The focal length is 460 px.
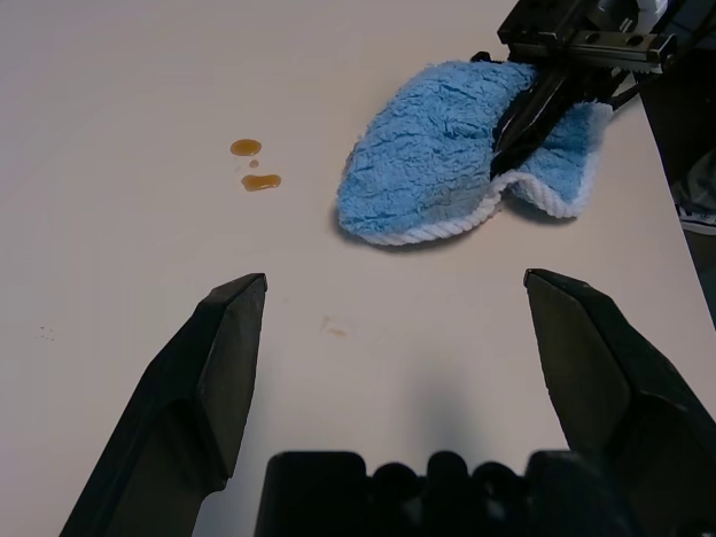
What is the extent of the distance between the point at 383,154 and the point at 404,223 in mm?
39

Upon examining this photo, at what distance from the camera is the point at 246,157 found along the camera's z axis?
30.2 centimetres

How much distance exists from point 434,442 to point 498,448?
0.026 metres

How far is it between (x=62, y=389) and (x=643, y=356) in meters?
0.211

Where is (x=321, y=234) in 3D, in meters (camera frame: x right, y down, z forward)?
(-0.020, -0.019, 0.257)

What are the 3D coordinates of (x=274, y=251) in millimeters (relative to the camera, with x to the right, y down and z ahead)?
(-45, -9, 248)

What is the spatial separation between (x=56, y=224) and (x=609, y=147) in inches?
14.26

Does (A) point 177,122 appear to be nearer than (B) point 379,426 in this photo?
No

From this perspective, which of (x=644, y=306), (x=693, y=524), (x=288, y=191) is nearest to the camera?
(x=693, y=524)

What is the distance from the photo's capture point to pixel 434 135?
243mm

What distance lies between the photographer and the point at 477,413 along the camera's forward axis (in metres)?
0.190

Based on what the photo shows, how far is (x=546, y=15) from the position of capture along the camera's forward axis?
24.6cm

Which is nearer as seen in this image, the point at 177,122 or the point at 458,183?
the point at 458,183

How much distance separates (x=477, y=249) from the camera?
9.97 inches

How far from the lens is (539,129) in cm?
24.7

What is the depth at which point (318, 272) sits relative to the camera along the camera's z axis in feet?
0.785

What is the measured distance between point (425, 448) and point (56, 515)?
0.443 feet

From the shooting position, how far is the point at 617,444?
3.19 inches

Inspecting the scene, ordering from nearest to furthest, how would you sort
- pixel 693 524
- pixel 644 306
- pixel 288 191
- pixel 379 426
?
pixel 693 524 < pixel 379 426 < pixel 644 306 < pixel 288 191

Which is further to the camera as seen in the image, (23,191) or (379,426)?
(23,191)

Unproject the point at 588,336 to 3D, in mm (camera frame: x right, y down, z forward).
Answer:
(47, 14, 92)

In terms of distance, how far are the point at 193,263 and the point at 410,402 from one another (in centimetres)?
13.3

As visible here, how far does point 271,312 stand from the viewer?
22.1 cm
